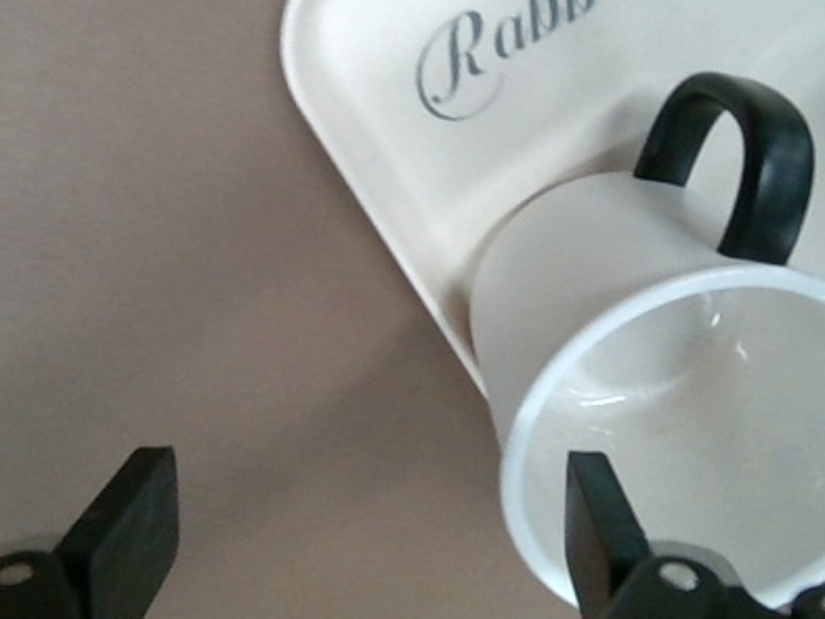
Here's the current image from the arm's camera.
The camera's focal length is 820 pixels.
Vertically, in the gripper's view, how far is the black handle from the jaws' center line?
6.6 cm up
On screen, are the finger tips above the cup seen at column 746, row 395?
no
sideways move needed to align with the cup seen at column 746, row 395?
11.0 cm right
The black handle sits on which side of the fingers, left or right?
right
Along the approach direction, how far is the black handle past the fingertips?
1.4 cm
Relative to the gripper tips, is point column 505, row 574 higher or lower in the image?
lower
